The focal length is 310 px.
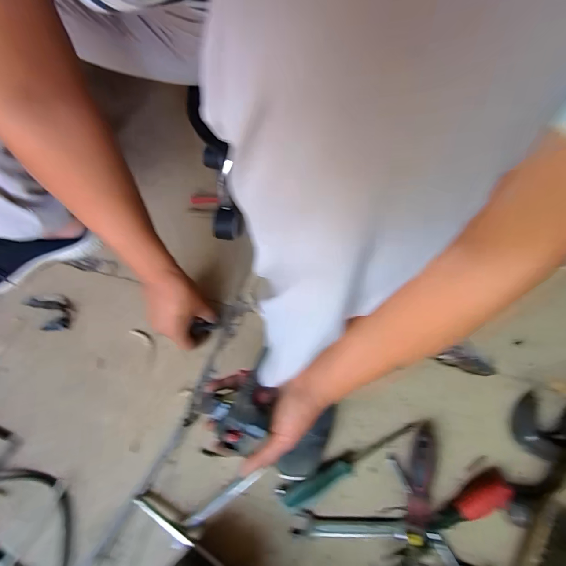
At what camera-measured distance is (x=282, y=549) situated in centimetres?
35.9

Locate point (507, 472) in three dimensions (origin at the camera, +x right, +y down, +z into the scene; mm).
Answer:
(275, 232, 380)

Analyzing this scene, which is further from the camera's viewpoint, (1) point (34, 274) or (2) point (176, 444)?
(1) point (34, 274)

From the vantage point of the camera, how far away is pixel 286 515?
37.6cm

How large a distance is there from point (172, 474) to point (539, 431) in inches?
18.61

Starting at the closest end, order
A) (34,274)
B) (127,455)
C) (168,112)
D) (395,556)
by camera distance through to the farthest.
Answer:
(395,556) → (127,455) → (34,274) → (168,112)

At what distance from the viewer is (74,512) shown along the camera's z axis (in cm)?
37.8

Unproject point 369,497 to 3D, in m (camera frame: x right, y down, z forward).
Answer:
(0.110, 0.273, 0.396)

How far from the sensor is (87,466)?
39.9cm

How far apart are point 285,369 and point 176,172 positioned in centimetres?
63.4

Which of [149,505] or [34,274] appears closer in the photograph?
[149,505]

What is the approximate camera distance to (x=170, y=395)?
0.443 meters

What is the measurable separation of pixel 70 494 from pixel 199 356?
22.3 cm

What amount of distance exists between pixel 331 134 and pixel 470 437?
1.501 feet

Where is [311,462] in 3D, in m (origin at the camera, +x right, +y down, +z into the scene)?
(0.035, 0.218, 0.377)

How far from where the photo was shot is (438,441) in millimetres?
401

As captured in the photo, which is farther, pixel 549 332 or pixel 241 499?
pixel 549 332

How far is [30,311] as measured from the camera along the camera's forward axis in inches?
20.35

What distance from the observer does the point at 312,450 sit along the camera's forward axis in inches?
14.83

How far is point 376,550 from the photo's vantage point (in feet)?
1.176

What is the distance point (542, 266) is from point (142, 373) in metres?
0.474

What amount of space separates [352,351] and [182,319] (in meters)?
0.235

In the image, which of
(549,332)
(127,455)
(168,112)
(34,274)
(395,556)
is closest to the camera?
(395,556)
